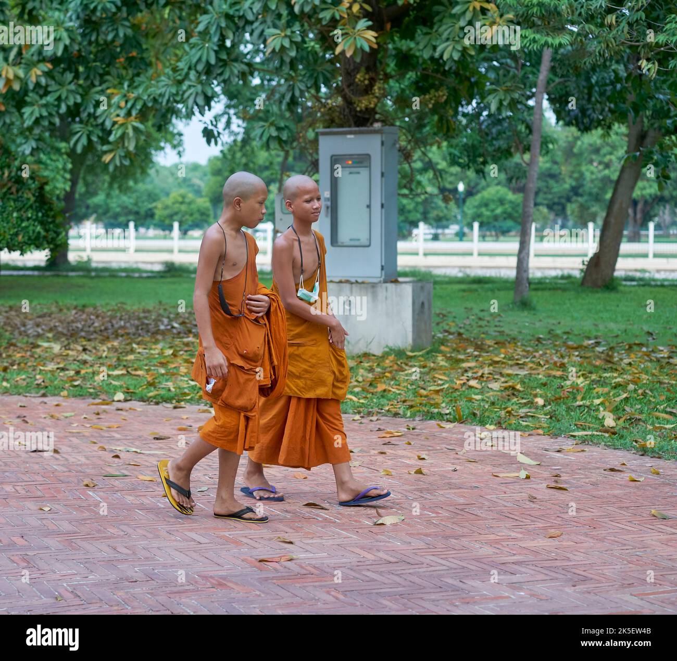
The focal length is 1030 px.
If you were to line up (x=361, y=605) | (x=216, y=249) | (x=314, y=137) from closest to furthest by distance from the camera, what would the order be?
(x=361, y=605) → (x=216, y=249) → (x=314, y=137)

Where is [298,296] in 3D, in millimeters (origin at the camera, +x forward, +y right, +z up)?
(5781, -227, 190)

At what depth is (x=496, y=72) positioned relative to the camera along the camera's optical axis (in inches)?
778

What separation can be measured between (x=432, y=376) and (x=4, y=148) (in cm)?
1283

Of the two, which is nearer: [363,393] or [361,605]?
[361,605]

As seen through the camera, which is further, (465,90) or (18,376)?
(465,90)

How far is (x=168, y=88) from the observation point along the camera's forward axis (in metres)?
12.7

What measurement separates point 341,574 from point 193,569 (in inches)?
26.1

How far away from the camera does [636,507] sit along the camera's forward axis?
5.77 meters

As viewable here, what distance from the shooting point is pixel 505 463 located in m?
7.00

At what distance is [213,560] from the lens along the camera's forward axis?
472cm

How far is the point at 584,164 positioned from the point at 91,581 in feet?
190

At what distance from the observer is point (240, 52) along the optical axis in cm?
1487

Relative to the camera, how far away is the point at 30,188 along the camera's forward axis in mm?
21250

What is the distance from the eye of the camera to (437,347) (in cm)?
1306

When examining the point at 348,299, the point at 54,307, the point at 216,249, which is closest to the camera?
the point at 216,249

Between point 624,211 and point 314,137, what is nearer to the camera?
point 314,137

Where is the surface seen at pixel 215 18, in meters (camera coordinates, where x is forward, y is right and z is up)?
(12.17, -1.46, 3.69)

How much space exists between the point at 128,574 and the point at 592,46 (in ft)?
29.0

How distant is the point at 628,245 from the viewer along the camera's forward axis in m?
49.2

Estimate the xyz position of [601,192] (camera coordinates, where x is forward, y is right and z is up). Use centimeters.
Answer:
(5847, 1495, 788)

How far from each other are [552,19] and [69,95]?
20.0 ft

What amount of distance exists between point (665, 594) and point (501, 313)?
1421cm
